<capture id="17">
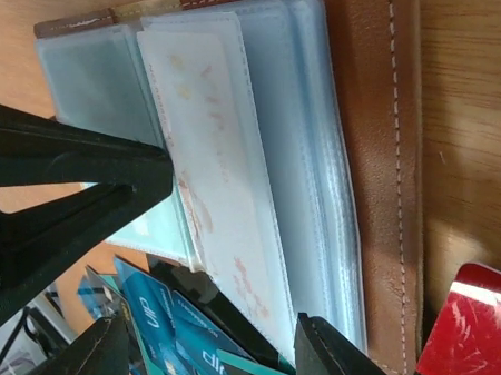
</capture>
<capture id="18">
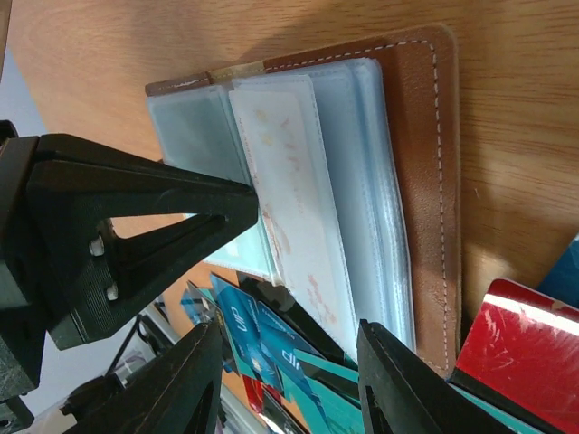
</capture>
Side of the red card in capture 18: right.
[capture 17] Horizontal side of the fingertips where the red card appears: right
